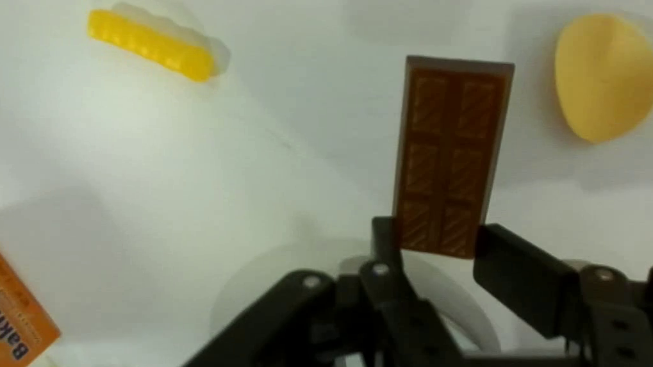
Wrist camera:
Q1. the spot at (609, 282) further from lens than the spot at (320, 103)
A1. No.

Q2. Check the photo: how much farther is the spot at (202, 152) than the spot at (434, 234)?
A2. About 3.0 in.

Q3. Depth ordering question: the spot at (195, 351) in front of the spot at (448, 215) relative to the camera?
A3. No.

